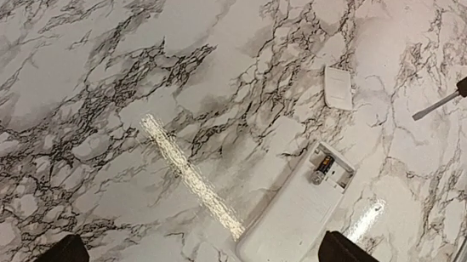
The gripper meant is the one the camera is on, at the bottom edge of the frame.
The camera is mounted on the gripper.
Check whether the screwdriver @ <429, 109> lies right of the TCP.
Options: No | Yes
Yes
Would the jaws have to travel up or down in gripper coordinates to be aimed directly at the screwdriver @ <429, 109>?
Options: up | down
down
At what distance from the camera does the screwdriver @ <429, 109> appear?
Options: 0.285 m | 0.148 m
0.285 m
